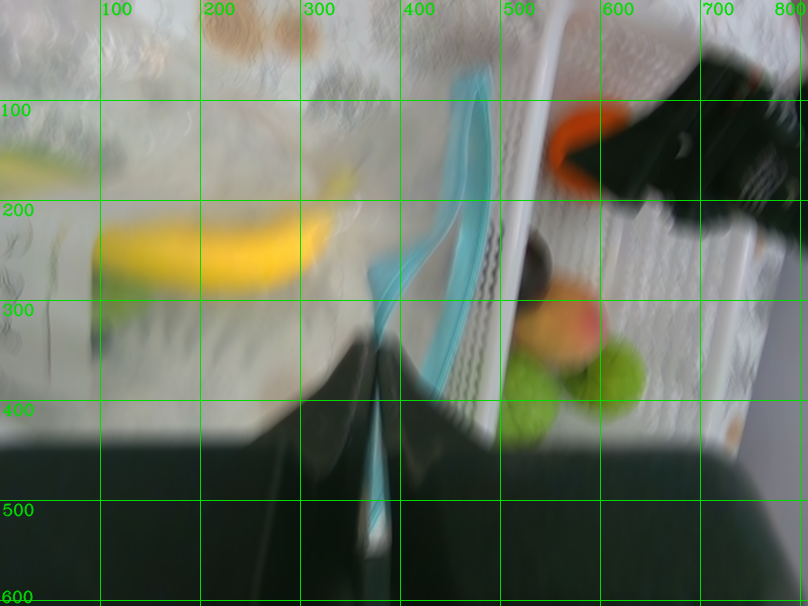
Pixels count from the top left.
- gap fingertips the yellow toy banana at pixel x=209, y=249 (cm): 13.4
